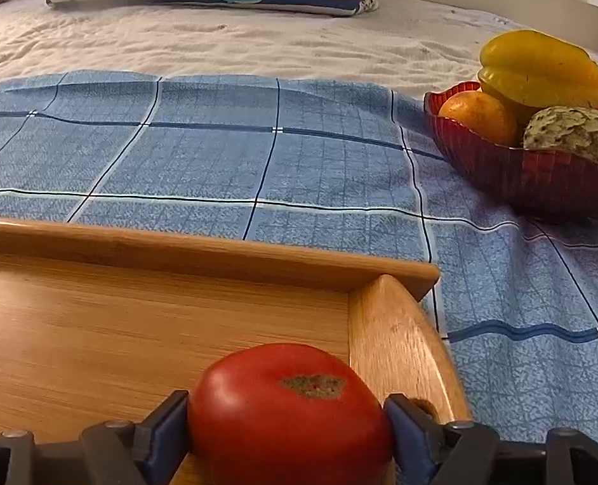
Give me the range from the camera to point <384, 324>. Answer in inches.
around 7.7 inches
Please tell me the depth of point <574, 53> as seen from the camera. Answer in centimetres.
around 31.9 centimetres
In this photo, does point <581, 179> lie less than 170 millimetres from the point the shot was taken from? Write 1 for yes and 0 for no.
0
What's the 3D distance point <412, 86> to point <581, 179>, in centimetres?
around 29.4 centimetres
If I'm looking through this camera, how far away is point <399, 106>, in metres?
around 0.423 metres
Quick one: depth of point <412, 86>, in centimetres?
around 52.7 centimetres
